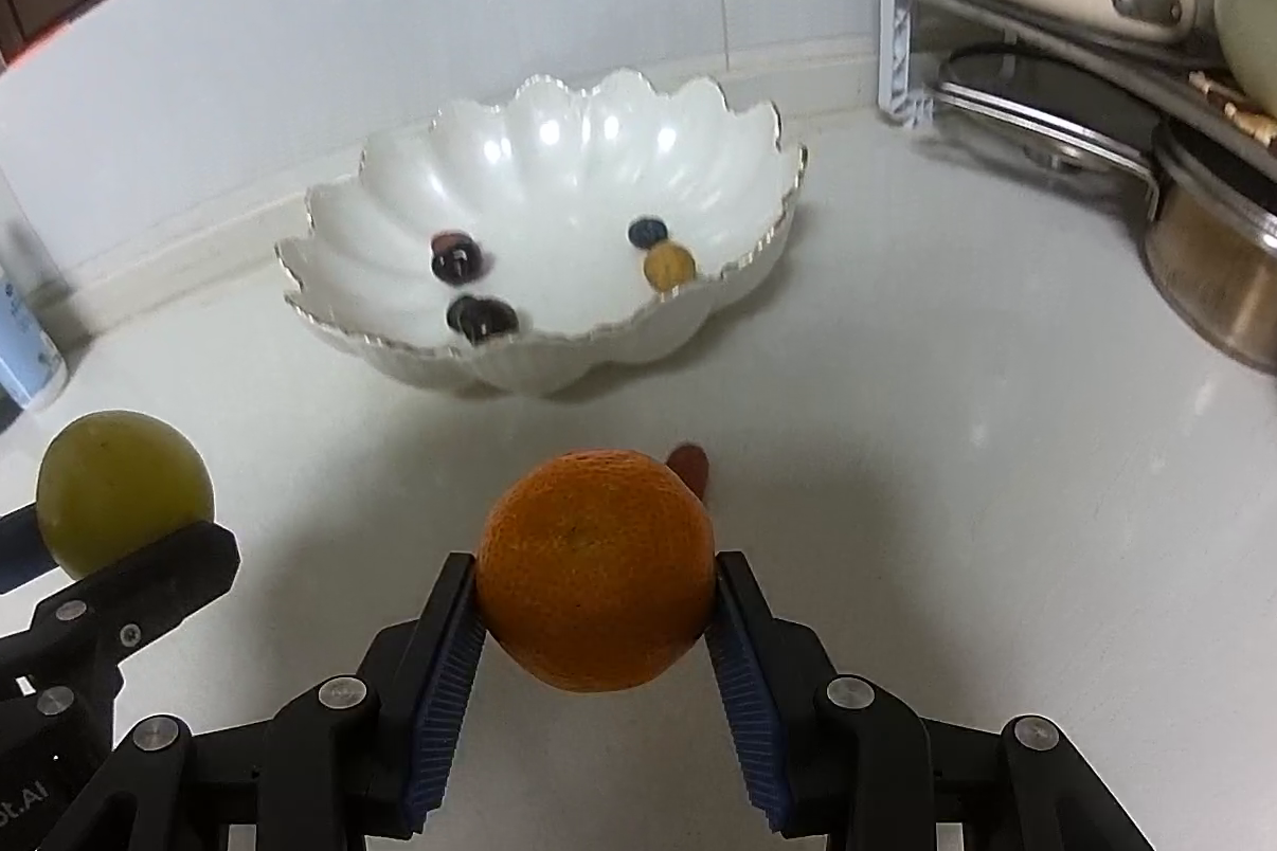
For the orange at (598, 546), the stationary target, which direction must the green fruit at (122, 480) be moved horizontally in the image?
A: left
B: right
B

With an aperture of 60 mm, is the gripper too narrow for the orange at (598, 546)?
A: No
B: Yes
A

